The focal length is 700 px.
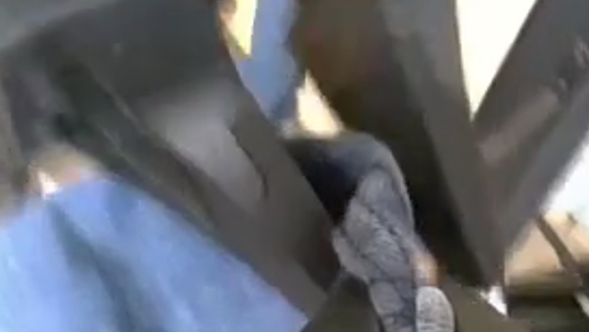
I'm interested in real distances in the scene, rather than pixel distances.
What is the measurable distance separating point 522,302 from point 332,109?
608 mm

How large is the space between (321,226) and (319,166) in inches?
0.67

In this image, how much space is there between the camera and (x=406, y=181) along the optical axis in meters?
0.130

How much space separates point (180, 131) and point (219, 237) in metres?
0.021

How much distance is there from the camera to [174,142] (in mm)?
114

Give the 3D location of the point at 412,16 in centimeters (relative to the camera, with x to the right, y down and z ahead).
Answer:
(2.1, -2.7, 12.6)

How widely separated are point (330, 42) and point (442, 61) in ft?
0.074

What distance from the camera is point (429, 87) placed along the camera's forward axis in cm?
12.6

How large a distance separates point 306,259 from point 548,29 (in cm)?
38.3

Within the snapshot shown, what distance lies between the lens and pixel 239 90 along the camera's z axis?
117mm

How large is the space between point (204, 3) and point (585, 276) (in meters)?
0.689

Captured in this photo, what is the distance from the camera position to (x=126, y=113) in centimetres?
11.6

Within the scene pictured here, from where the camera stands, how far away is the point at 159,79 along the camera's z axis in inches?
4.44

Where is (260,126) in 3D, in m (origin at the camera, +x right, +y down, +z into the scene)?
(-0.005, -0.006, 0.117)

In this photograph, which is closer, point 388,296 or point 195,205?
point 388,296

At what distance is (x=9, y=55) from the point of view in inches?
4.16

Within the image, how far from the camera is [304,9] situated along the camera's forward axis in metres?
0.141

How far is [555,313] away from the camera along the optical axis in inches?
26.83

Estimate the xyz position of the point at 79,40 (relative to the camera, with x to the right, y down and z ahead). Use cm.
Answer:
(-3.1, -1.8, 10.5)
